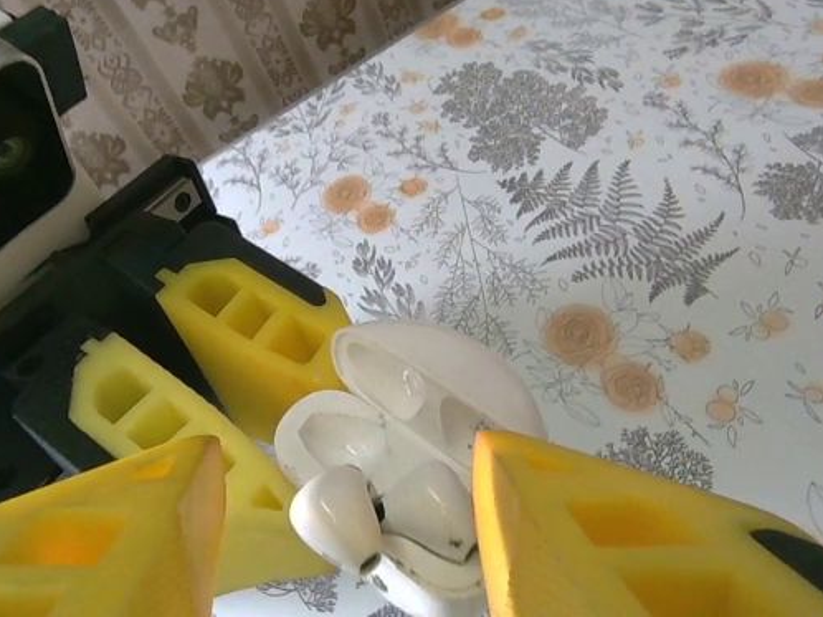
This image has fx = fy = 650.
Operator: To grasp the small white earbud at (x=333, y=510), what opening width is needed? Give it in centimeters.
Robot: About 1.6 centimeters across.
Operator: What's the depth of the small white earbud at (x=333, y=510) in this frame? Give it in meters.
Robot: Estimated at 0.104 meters.
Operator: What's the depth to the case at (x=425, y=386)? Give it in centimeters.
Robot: About 12.2 centimeters from the camera.
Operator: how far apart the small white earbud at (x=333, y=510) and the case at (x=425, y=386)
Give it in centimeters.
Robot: They're about 2.9 centimeters apart.
